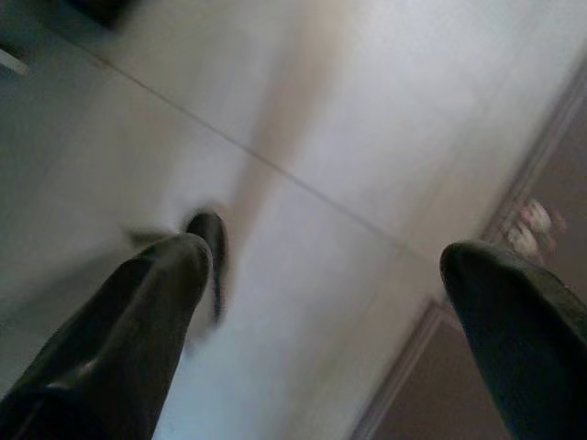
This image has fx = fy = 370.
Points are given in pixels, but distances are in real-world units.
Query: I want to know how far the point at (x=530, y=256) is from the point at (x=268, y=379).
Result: 20.3 in
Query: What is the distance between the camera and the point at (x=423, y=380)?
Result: 26.5 in
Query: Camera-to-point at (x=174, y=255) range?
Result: 3.3 in
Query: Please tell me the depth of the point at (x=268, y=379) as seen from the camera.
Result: 25.3 in
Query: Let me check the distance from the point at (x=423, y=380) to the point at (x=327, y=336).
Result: 7.9 in
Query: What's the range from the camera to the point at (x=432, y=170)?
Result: 25.2 in
